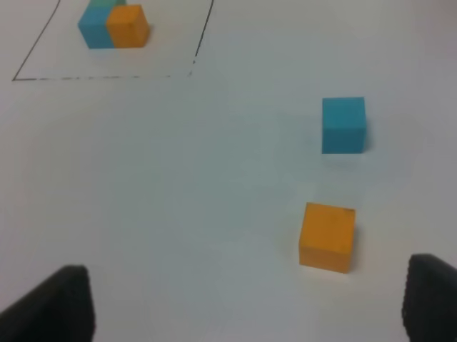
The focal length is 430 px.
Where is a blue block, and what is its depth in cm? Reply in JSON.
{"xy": [343, 125], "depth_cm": 40.9}
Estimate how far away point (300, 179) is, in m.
0.429
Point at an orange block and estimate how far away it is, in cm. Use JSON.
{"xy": [328, 237], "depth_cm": 34.5}
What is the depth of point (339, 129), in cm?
41.1
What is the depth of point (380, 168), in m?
0.422
